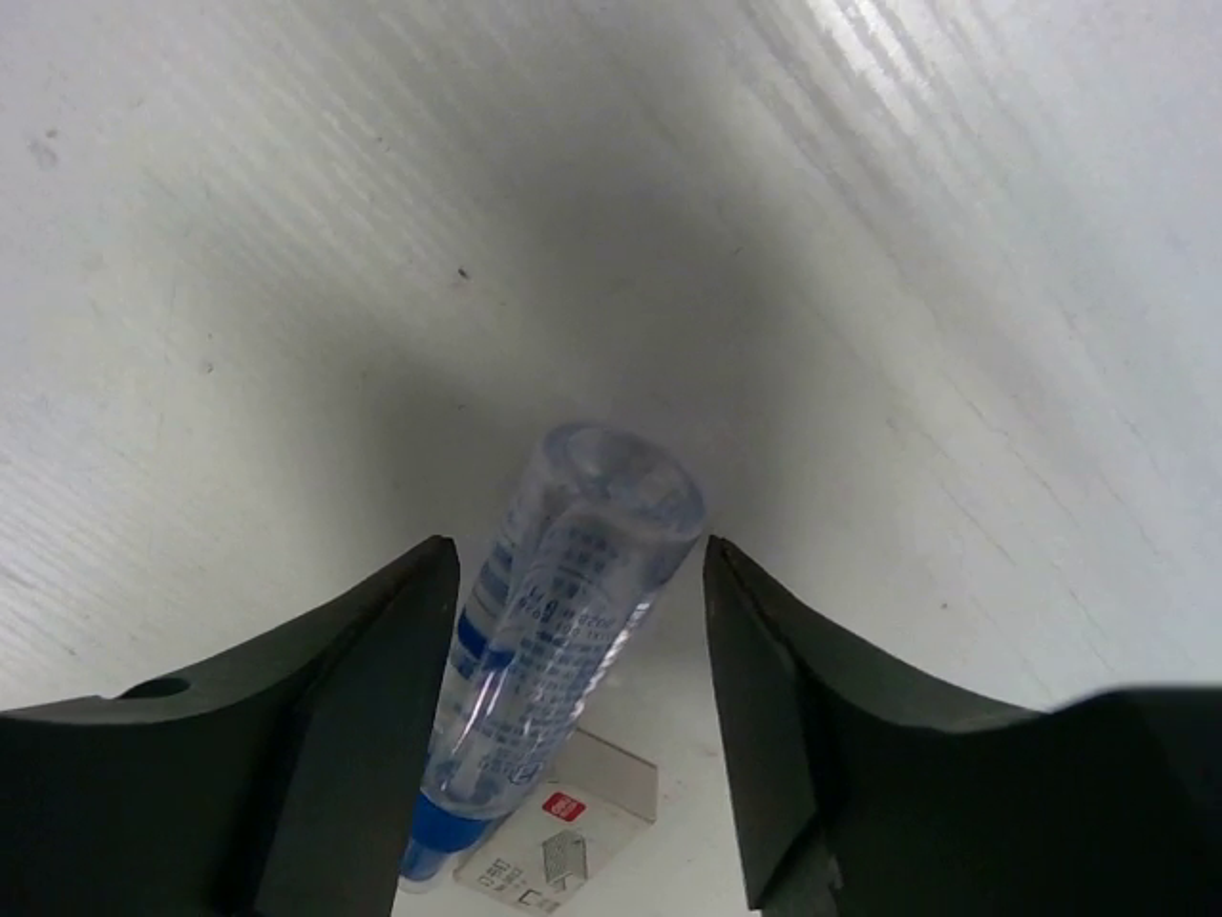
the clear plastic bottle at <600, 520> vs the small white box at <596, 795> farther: The small white box
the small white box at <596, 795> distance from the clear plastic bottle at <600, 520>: 91mm
